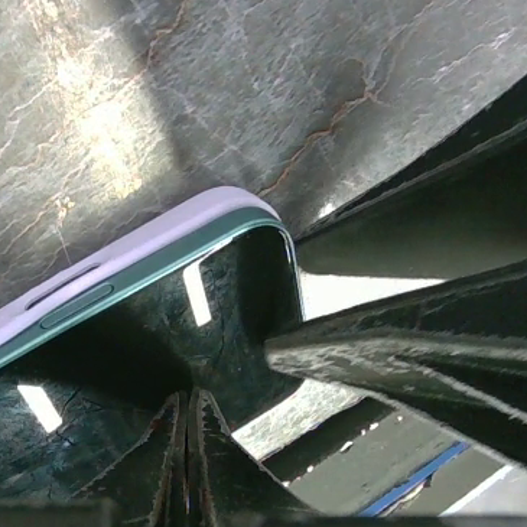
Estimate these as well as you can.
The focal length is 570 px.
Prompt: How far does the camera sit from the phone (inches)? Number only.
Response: 5.1

